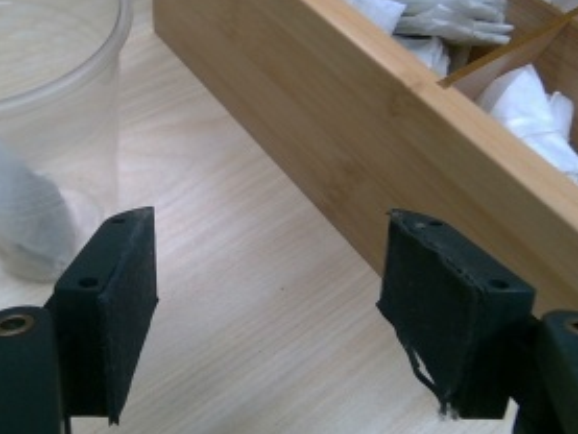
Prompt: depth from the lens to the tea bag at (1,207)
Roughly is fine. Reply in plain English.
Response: The z-distance from the camera to the tea bag at (1,207) is 11cm.

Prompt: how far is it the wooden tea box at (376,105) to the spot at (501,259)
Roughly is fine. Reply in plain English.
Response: As the crow flies, the wooden tea box at (376,105) to the spot at (501,259) is 6cm.

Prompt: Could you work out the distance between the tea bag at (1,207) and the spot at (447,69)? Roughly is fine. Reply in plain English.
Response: The actual distance between the tea bag at (1,207) and the spot at (447,69) is close to 16cm.

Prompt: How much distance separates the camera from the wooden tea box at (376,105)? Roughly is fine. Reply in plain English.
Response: In this image, the depth of the wooden tea box at (376,105) is roughly 14cm.

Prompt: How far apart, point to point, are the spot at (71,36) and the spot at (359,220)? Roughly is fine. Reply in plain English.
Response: The distance from the spot at (71,36) to the spot at (359,220) is 12cm.

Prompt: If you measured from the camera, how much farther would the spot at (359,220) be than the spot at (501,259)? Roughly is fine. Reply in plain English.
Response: Relative to the spot at (501,259), the spot at (359,220) is further back by 4cm.

